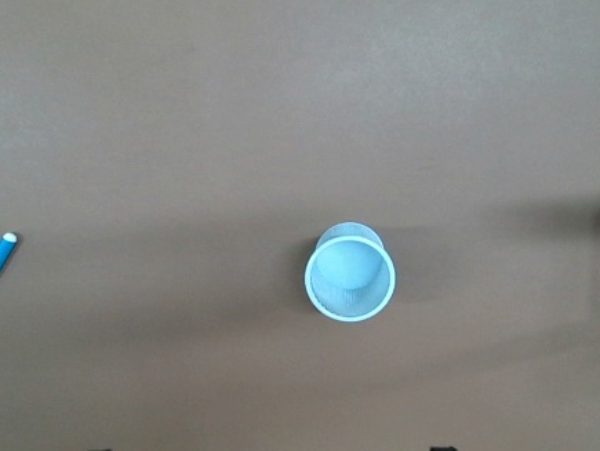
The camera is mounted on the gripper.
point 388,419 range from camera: 662 mm
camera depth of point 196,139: 617 mm
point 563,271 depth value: 616 mm
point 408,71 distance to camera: 590 mm
